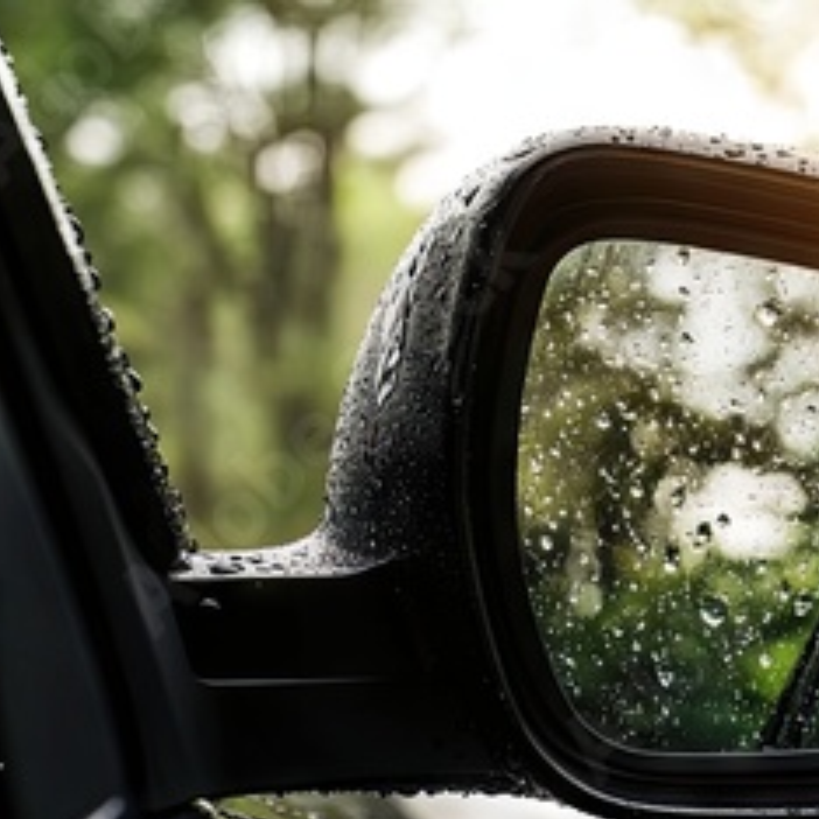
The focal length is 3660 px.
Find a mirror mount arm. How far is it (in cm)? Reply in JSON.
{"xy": [323, 684], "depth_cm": 71.3}
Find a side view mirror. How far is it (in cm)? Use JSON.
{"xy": [785, 509], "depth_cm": 85.9}
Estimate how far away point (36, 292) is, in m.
0.721
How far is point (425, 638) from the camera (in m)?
0.715
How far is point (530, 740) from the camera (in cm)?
74.3
